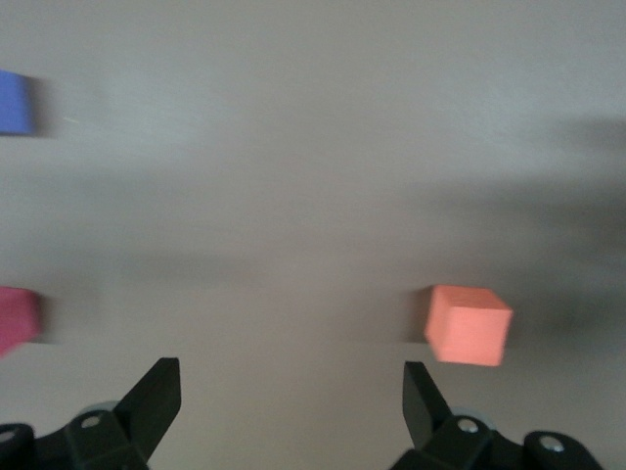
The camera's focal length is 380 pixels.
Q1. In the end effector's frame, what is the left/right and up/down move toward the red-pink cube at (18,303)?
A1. Left 32.9 cm, down 3.3 cm.

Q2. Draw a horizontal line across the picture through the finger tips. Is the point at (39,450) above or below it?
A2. Below.

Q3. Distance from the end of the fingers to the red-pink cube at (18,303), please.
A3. ~42.0 cm.

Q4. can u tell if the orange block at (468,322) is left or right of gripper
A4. Right.

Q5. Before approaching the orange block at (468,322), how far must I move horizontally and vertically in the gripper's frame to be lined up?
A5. Right 15.9 cm, down 3.7 cm.

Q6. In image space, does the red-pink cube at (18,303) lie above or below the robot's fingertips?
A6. Above.

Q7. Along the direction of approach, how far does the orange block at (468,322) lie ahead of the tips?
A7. ~20.4 cm.

